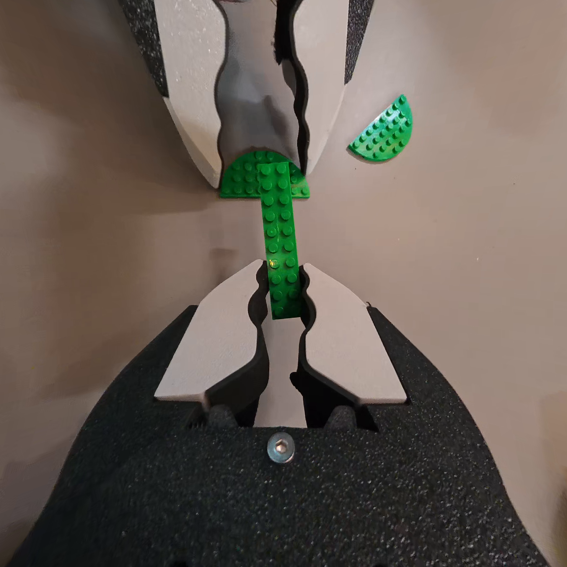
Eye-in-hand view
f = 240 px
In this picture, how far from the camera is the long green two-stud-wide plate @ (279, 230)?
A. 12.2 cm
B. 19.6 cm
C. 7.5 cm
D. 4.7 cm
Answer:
A. 12.2 cm
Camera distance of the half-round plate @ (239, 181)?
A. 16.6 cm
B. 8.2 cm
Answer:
A. 16.6 cm
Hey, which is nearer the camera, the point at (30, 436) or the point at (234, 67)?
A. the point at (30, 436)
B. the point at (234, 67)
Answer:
A. the point at (30, 436)
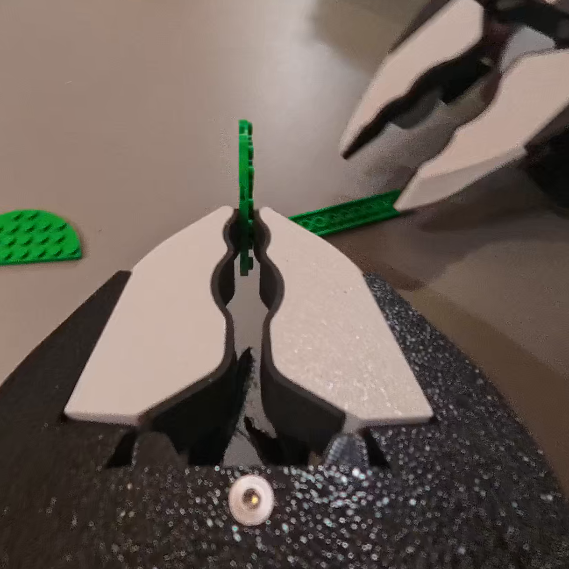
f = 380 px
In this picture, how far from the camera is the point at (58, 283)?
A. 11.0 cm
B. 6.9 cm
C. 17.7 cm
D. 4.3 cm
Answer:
C. 17.7 cm
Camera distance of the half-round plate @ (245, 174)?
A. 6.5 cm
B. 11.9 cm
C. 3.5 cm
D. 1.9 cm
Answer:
B. 11.9 cm
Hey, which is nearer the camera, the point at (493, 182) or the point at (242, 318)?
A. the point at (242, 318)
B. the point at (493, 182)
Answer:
A. the point at (242, 318)
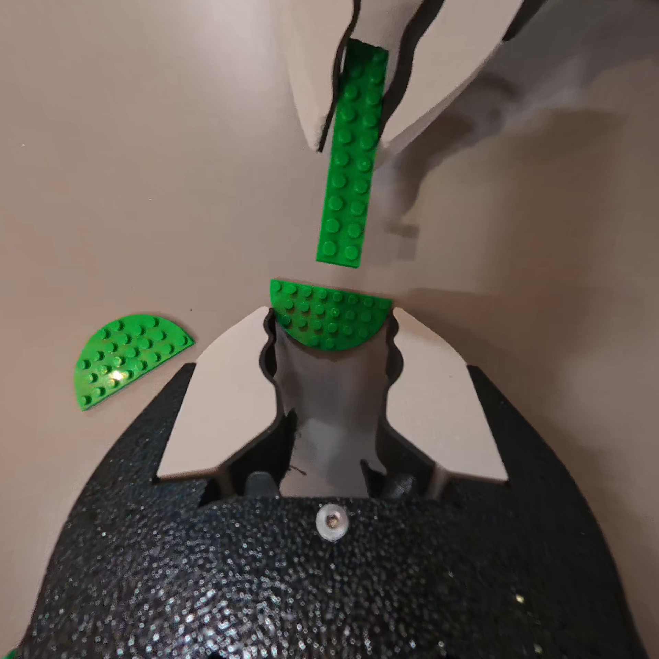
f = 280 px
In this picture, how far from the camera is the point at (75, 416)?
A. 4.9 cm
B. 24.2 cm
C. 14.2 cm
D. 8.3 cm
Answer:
C. 14.2 cm
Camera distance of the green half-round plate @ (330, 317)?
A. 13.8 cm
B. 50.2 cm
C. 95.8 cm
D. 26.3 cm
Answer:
A. 13.8 cm
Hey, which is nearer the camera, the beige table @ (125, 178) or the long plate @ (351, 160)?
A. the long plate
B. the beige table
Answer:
A. the long plate
